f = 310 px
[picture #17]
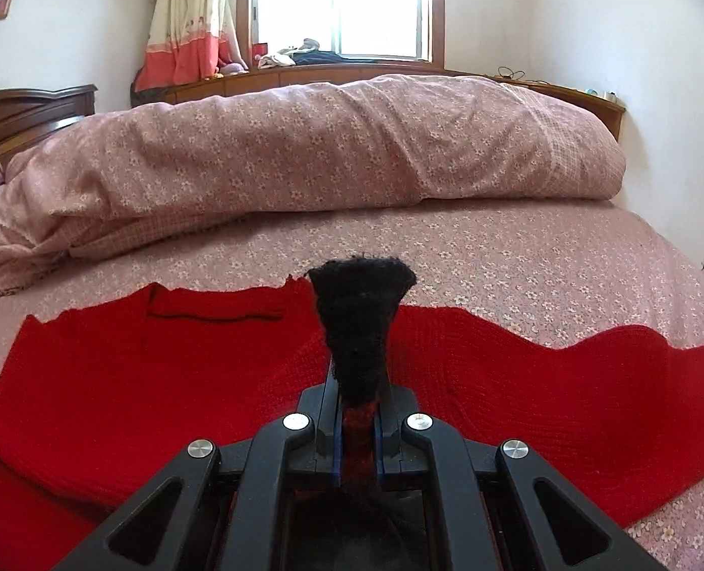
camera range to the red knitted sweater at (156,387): 17.7 centimeters
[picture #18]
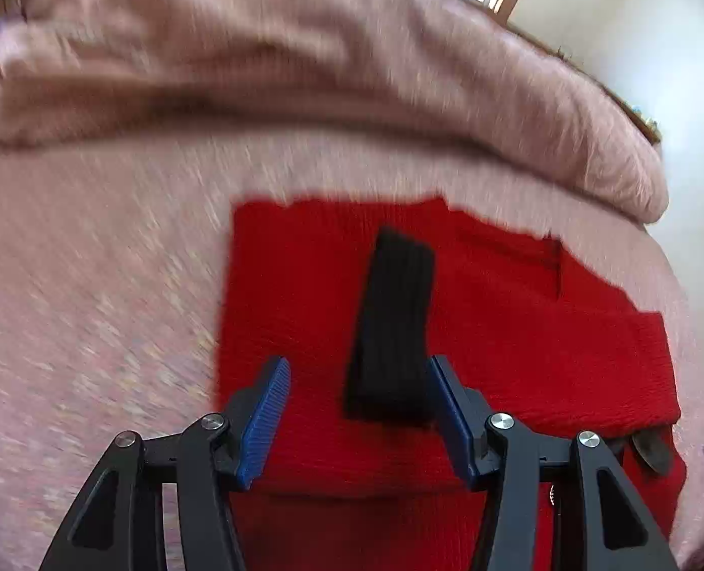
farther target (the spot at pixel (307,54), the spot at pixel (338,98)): the spot at pixel (338,98)
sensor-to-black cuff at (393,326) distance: 15.1 centimeters
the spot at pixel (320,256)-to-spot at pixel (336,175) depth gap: 8.3 centimeters
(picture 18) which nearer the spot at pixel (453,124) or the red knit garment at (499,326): the red knit garment at (499,326)
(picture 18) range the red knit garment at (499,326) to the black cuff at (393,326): 8.3 centimeters
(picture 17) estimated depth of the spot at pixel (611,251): 30.5 centimeters
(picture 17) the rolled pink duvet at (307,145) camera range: 31.8 centimeters
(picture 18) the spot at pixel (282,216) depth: 16.9 centimeters
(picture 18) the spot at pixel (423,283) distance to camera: 17.1 centimeters
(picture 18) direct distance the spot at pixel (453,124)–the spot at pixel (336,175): 15.5 centimeters
